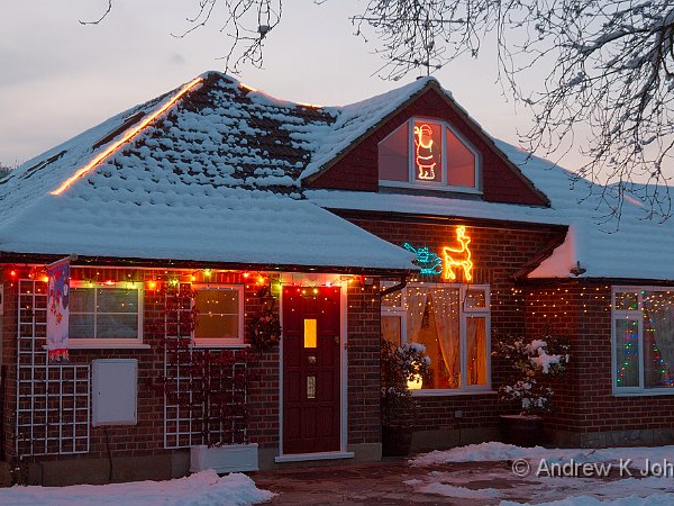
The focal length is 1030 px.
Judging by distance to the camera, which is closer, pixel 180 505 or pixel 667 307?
pixel 180 505

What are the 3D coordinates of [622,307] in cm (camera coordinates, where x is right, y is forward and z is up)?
(469, 1701, -89)

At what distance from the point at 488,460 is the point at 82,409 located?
5.89m

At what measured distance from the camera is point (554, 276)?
1643cm

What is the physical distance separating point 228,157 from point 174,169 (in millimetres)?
980

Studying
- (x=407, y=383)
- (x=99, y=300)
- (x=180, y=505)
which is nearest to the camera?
(x=180, y=505)

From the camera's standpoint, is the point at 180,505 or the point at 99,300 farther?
the point at 99,300

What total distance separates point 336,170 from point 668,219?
7046mm

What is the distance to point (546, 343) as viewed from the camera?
16.3m

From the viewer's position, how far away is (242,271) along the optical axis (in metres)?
13.5

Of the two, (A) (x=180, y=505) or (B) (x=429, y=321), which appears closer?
(A) (x=180, y=505)

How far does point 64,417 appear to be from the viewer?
40.9 ft

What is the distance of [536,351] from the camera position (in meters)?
16.3

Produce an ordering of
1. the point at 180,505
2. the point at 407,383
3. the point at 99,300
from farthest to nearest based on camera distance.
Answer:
the point at 407,383, the point at 99,300, the point at 180,505

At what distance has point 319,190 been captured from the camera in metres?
15.5

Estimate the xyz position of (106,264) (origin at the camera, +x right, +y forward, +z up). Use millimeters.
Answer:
(-2800, 12352, -143)

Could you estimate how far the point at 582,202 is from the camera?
18294 millimetres

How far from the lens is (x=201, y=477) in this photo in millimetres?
12340

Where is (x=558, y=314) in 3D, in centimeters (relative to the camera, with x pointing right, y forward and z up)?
(358, 1670, -99)

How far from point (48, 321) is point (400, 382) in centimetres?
558

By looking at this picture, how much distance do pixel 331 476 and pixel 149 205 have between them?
14.1 feet

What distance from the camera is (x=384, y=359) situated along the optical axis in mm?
15348

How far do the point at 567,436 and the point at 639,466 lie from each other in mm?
2063
